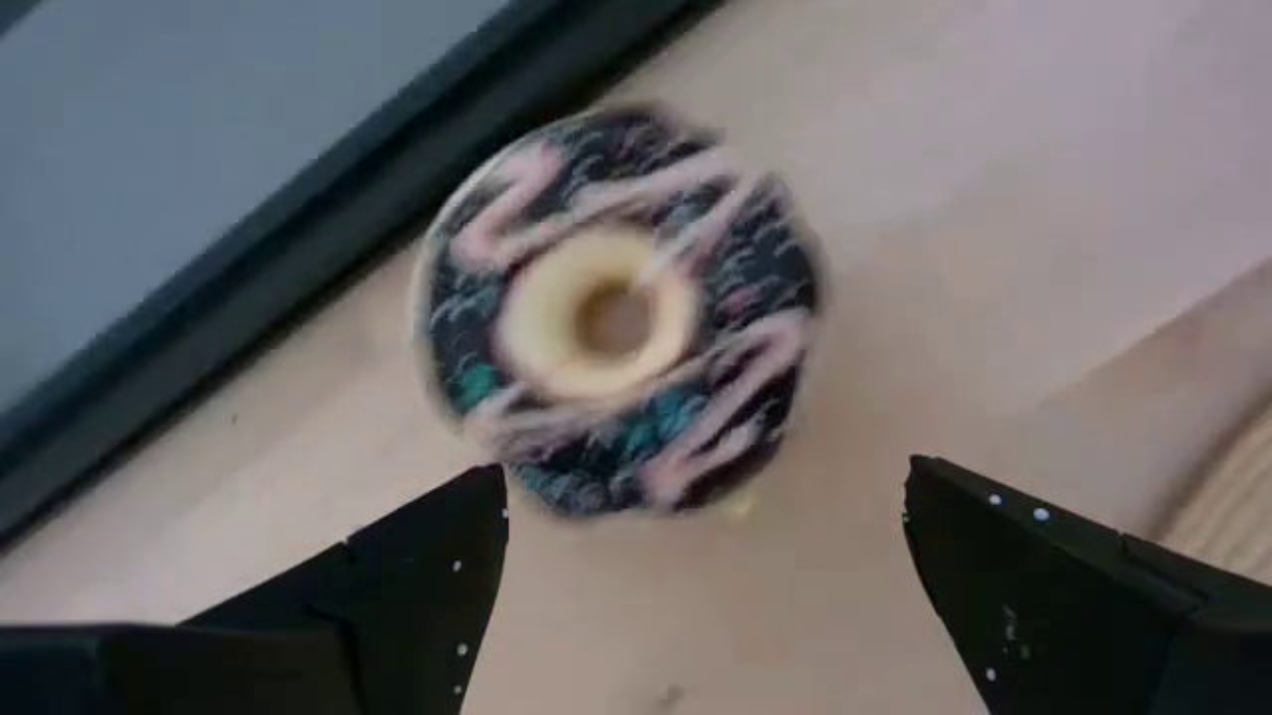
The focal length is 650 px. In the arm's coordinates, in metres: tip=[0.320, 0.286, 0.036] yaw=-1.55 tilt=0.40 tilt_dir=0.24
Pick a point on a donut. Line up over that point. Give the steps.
Donut: at (617, 227)
Where the gripper would land: (701, 471)
Error right in the picture ≈ -0.015 m
Error up in the picture ≈ 0.045 m
Picture right, in the arm's axes = (cos(yaw), sin(yaw)) = (cos(-1.55), sin(-1.55)) = (0.021, -1.000)
Picture up, in the arm's axes = (-sin(yaw), cos(yaw)) = (1.000, 0.021)
Move = error right × picture right + error up × picture up = -0.015 × (0.021, -1.000) + 0.045 × (1.000, 0.021) = (0.045, 0.016) m
New position = tip + move = (0.320, 0.286) + (0.045, 0.016) = (0.365, 0.302) m
Length of the move = √(0.045² + 0.016²) = 0.048 m
Lined up to begin with (within 0.02 m)? 0.048 ≥ 0.02, so no
